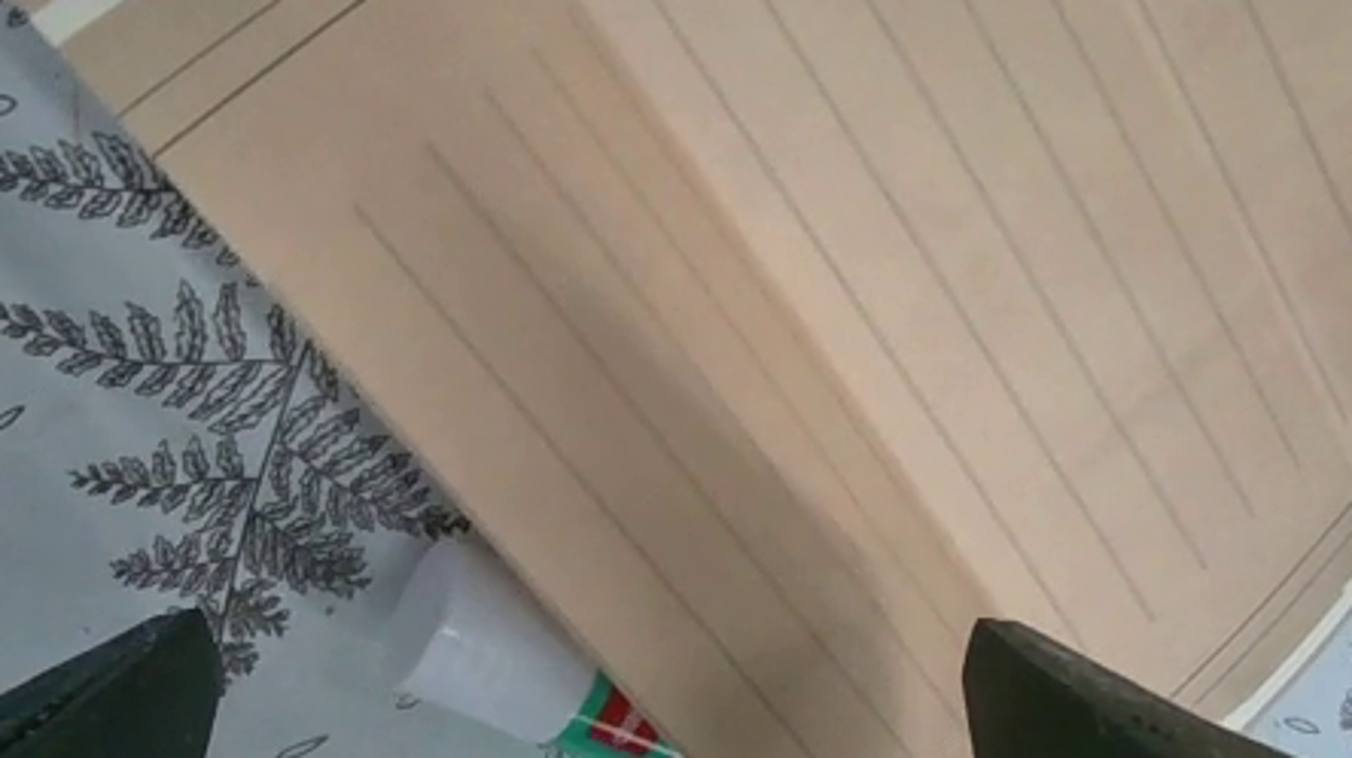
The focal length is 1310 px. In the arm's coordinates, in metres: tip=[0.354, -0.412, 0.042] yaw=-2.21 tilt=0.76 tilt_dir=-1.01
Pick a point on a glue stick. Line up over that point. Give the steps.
Glue stick: pixel (488, 662)
Going straight down, the gripper lands at: (553, 627)
Error right in the picture ≈ -0.007 m
Error up in the picture ≈ -0.006 m
Picture right, in the arm's axes = (cos(yaw), sin(yaw)) = (cos(-2.21), sin(-2.21)) = (-0.597, -0.803)
Picture up, in the arm's axes = (-sin(yaw), cos(yaw)) = (0.803, -0.597)
Move = error right * picture right + error up * picture up = -0.007 * (-0.597, -0.803) + (-0.006) * (0.803, -0.597) = (-0.001, 0.009) m
Goal = tip + move = (0.354, -0.412) + (-0.001, 0.009) = (0.353, -0.403) m
Length of the move = sqrt((-0.001)^2 + 0.009^2) = 0.009 m
Lined up before the move (within 0.02 m)? 0.009 < 0.02, so yes
